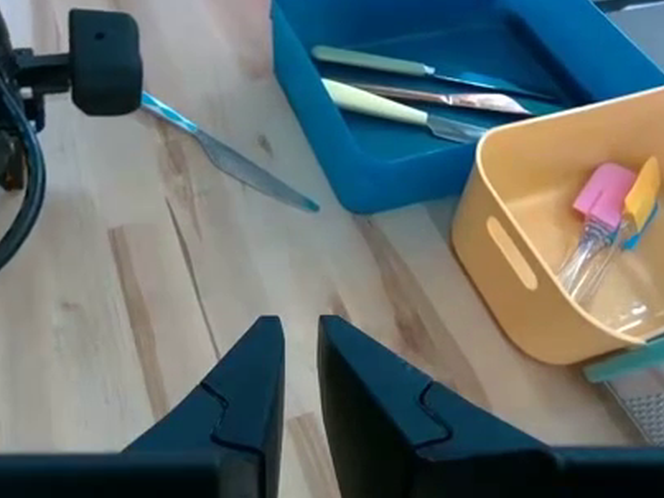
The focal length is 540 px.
Say whether the surface at (x=175, y=83) sits closer to the lens than the surface at (x=341, y=380) does. Write 1 for yes and 0 for no.
Answer: 0
Please report the distance between the lens and the surface at (x=636, y=216).
Answer: Approximately 40.2cm.
Need to know the nearer one: the surface at (x=335, y=197) or the surface at (x=361, y=28).
Answer: Looks like the surface at (x=335, y=197).
How far away from the viewer does the surface at (x=617, y=220) sit?
Answer: It's roughly 40.1cm from the lens.
